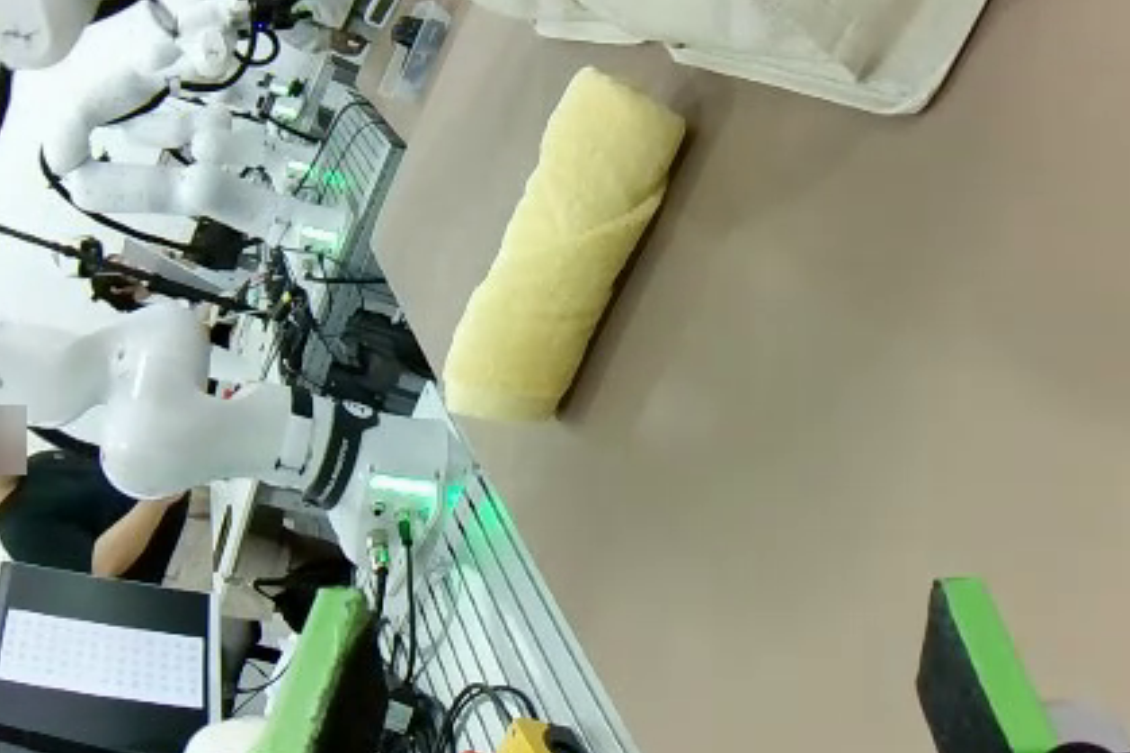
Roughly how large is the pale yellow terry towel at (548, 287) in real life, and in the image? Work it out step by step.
Actual size ~ 20.9 cm
Edge pixels: (491, 416), (635, 93)
Size in the image = sqrt((635 - 491)**2 + (416 - 93)**2) = 354 px
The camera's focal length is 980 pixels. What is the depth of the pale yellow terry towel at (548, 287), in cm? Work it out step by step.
Distance from the camera = focal length * actual size / size in the image = 980 * 20.9 / 354 = 57.9 cm
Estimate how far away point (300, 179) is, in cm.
271.3
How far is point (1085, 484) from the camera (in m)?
0.299
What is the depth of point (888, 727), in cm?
33.2
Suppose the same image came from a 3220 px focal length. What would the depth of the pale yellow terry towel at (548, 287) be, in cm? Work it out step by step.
Distance from the camera = focal length * actual size / size in the image = 3220 * 20.9 / 354 = 190.1 cm
